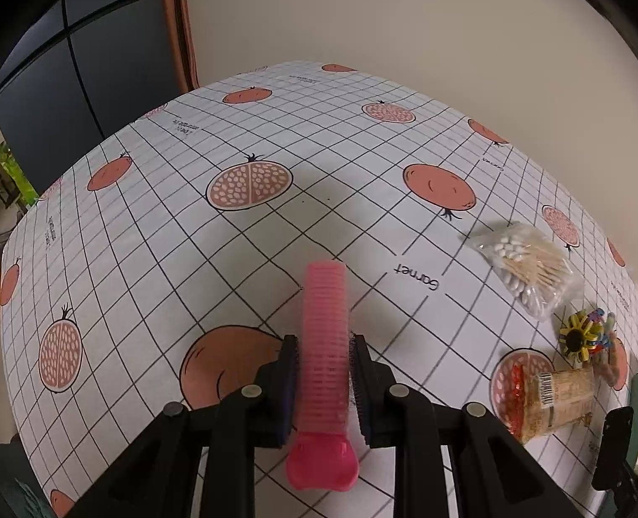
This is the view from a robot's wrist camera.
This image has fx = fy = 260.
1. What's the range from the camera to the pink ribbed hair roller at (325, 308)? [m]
0.114 metres.
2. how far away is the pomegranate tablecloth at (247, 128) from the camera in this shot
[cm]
25.2 centimetres.
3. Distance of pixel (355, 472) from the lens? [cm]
6.9 centimetres.
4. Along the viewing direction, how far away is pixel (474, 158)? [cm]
24.6 centimetres.
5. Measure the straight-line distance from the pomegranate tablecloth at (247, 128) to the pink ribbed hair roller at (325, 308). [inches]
9.2 inches.
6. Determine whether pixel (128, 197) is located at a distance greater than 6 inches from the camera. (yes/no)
Yes.
